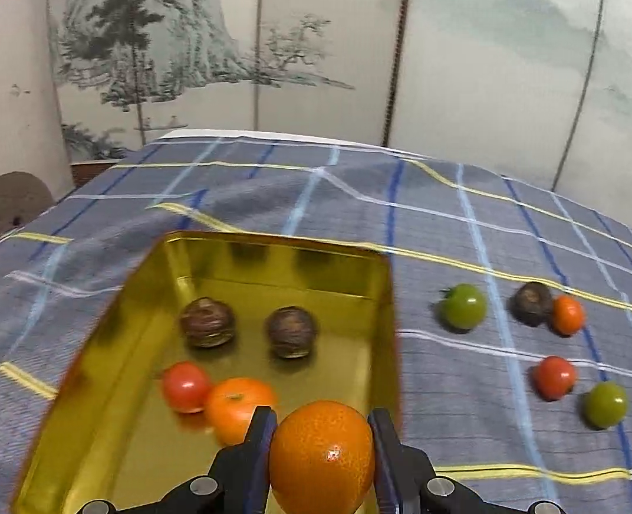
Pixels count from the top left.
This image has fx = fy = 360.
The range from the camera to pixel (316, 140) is 62.9 centimeters.
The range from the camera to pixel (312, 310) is 27.7 centimeters.
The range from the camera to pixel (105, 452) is 16.6 centimeters.
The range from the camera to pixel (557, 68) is 68.0 centimeters.
